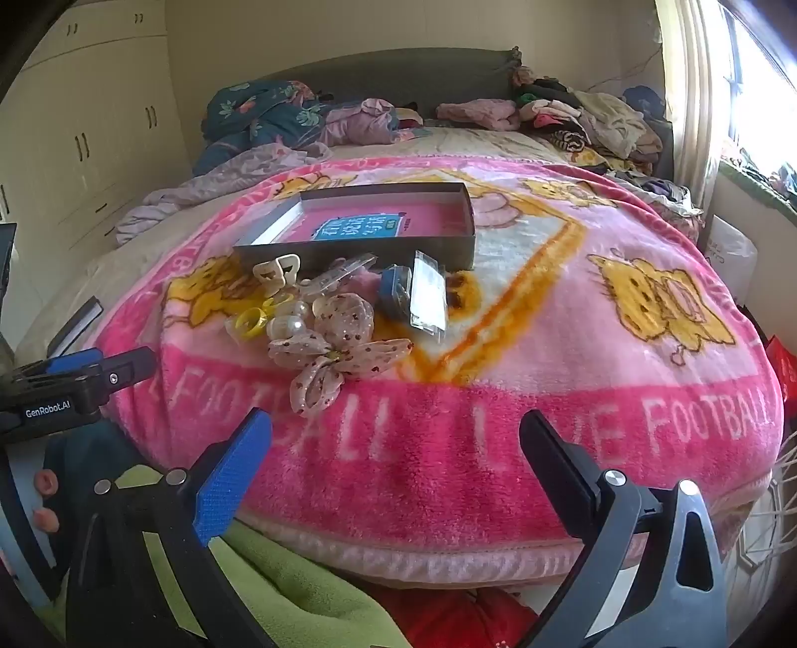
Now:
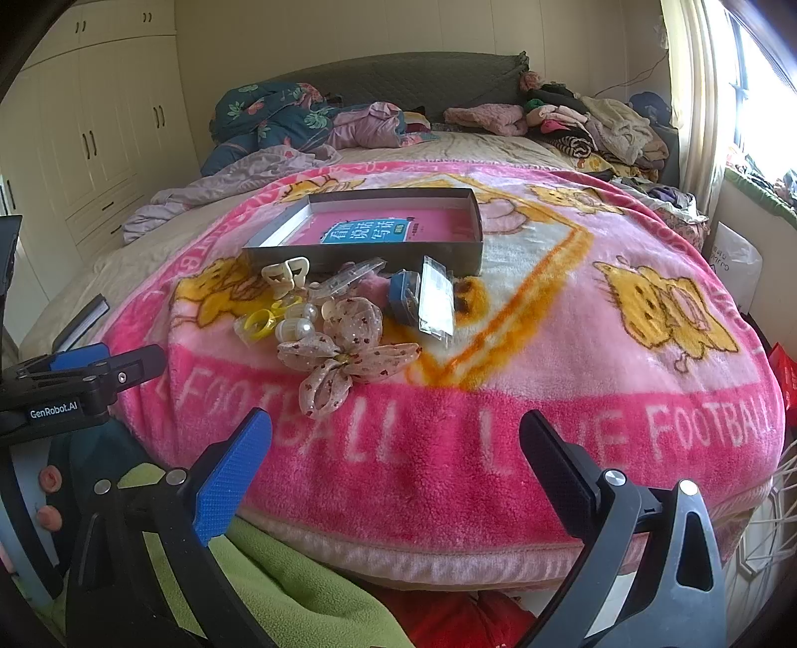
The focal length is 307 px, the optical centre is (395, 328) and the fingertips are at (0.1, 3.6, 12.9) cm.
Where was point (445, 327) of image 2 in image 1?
[437, 322]
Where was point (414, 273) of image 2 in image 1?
[405, 268]
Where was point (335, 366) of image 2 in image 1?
[326, 363]
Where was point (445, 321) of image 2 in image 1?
[437, 316]
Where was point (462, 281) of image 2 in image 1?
[454, 276]
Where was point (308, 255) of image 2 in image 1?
[298, 252]
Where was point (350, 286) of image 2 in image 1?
[341, 282]
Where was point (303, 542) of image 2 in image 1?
[297, 541]
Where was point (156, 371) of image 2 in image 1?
[148, 372]
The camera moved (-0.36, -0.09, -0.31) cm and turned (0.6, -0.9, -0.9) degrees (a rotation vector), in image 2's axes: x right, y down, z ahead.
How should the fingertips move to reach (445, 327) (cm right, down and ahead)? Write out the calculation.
In image 1: (437, 322)
Lens distortion: small
Without the rotation = (437, 322) rotated by (-0.6, 0.9, 0.9) degrees = (442, 326)
Disparity in x = 442 - 445 = -3 px, too small to triangulate
Depth ~ 25.7 cm
Right of the camera = (x - centre x) * depth / focal length = (445 - 395) * 25.7 / 307 = 4.2 cm
Down from the camera = (y - centre y) * depth / focal length = (327 - 328) * 25.7 / 307 = -0.1 cm
Offset = (right, down, depth) - fingertips = (4.2, -0.1, 25.7) - (0.1, 3.6, 12.9) = (4.1, -3.7, 12.8) cm
Would closing now pinch that exact spot? no
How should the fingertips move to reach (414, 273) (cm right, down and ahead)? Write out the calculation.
In image 1: (405, 268)
Lens distortion: small
Without the rotation = (405, 268) rotated by (-0.6, 0.9, 0.9) degrees = (411, 271)
Disparity in x = 411 - 414 = -3 px, too small to triangulate
Depth ~ 27.7 cm
Right of the camera = (x - centre x) * depth / focal length = (414 - 395) * 27.7 / 307 = 1.7 cm
Down from the camera = (y - centre y) * depth / focal length = (273 - 328) * 27.7 / 307 = -5.0 cm
Offset = (right, down, depth) - fingertips = (1.7, -5.0, 27.7) - (0.1, 3.6, 12.9) = (1.6, -8.6, 14.8) cm
Would closing now pinch that exact spot? no
